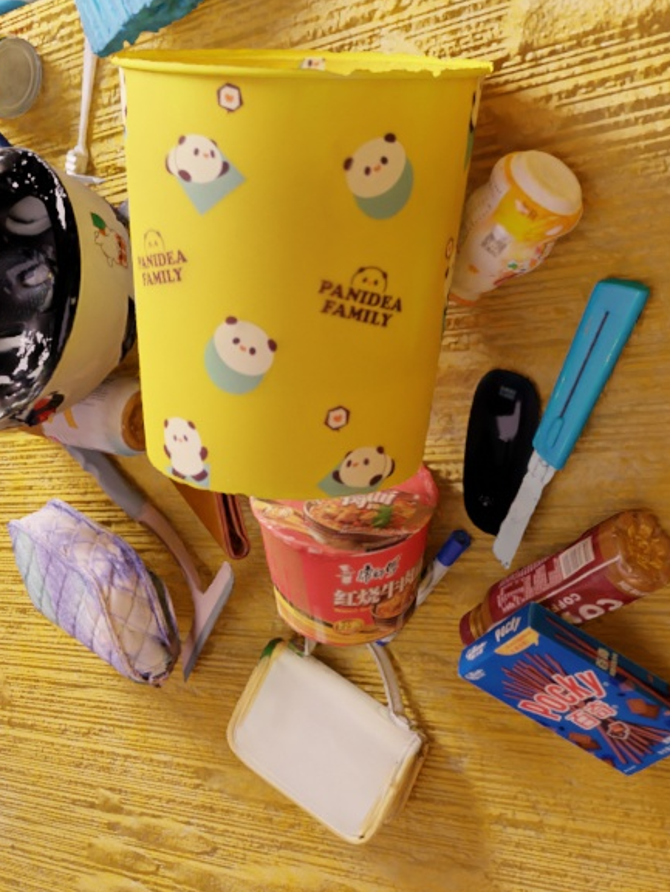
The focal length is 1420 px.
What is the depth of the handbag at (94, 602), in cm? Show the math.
Opposite edges: (8, 523), (180, 652)
Real size ~ 19.9 cm
Size in pixels = sqrt((180 - 8)**2 + (652 - 523)**2) = 215 px
Distance = focal length * real size / size in pixels = 1420 * 19.9 / 215 = 131.4 cm
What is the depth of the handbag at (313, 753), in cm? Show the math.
Opposite edges: (255, 666), (410, 782)
Real size ~ 16.6 cm
Size in pixels = sqrt((410 - 255)**2 + (782 - 666)**2) = 194 px
Distance = focal length * real size / size in pixels = 1420 * 16.6 / 194 = 121.5 cm
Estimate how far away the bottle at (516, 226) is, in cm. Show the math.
Opposite edges: (569, 167), (450, 293)
Real size ~ 11.1 cm
Size in pixels = sqrt((569 - 450)**2 + (293 - 167)**2) = 173 px
Distance = focal length * real size / size in pixels = 1420 * 11.1 / 173 = 91.1 cm
